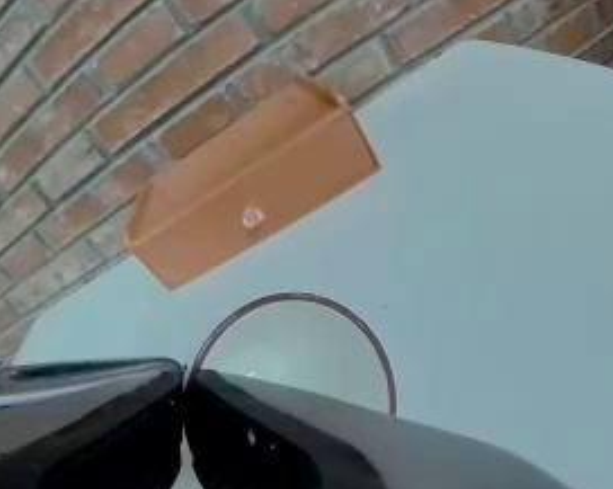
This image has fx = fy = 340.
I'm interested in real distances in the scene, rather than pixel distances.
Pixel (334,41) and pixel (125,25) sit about 24.2cm from each other.
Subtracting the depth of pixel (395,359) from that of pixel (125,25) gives 9.5cm.
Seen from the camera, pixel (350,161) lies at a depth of 29.9cm.
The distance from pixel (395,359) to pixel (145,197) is 31.3cm.
